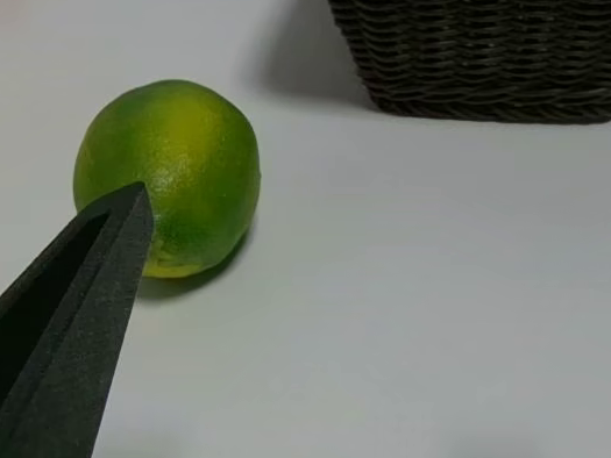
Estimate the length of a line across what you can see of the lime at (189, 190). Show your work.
Physical size ≈ 6.7 cm
Endpoints: (103, 107), (242, 241)
Size in pixels = √((242 − 103)² + (241 − 107)²) = 193 px
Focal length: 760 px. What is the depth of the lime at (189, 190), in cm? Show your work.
Distance from the camera = focal length × physical size / size in pixels = 760 × 6.7 / 193 = 26.4 cm
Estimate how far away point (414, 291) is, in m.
0.281
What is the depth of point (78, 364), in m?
0.097
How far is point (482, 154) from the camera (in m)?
0.356
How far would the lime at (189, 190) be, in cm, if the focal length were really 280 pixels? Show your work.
Distance from the camera = focal length × physical size / size in pixels = 280 × 6.7 / 193 = 9.7 cm
